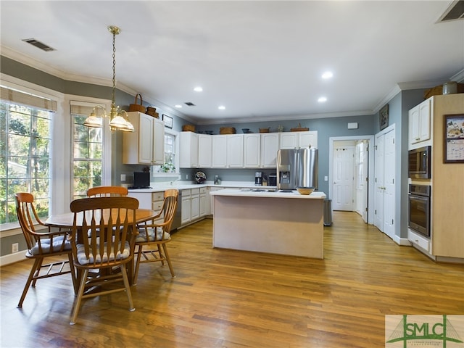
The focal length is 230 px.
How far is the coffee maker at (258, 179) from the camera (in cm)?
618.0
